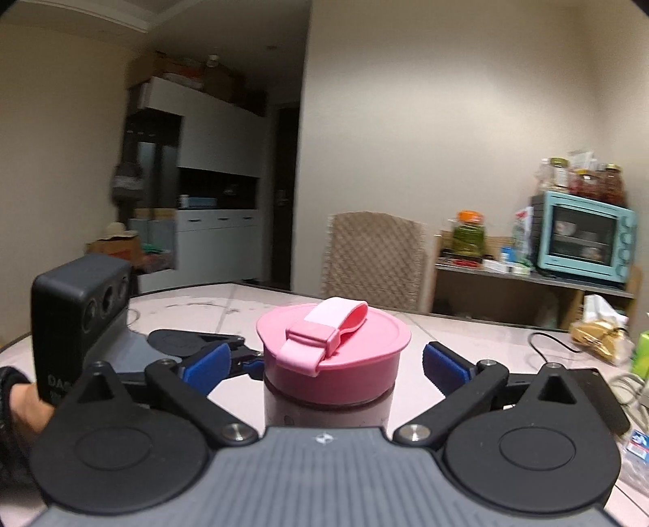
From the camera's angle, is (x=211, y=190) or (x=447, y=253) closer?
(x=447, y=253)

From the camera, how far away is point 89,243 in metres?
1.654

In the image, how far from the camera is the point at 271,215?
266.6cm

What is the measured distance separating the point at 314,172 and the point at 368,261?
0.537 meters

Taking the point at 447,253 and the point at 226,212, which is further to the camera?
the point at 226,212

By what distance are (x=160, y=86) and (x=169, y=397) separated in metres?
2.372

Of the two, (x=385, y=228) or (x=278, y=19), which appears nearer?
(x=385, y=228)

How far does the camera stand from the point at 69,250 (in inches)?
59.11

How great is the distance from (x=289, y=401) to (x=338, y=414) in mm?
26

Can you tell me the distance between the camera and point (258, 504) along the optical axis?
0.041 metres

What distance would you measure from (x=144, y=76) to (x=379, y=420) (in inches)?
97.83

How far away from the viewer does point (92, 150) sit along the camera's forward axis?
153.4 cm

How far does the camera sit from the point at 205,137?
6.843 feet

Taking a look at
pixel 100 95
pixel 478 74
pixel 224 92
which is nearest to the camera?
pixel 478 74

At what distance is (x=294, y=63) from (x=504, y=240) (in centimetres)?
208.5

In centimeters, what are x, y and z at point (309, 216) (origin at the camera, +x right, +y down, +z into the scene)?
(-8.1, -28.3, 147.0)

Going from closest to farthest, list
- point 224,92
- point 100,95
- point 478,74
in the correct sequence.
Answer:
point 478,74 → point 100,95 → point 224,92

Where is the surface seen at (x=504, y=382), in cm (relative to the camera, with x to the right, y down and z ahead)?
(5.8, 3.6, 8.2)

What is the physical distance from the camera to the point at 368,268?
48.15 inches

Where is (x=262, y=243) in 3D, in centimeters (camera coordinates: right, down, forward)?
(-59.6, -29.1, 280.0)

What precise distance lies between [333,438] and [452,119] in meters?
1.382

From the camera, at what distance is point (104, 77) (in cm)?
142.0

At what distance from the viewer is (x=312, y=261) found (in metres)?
1.496
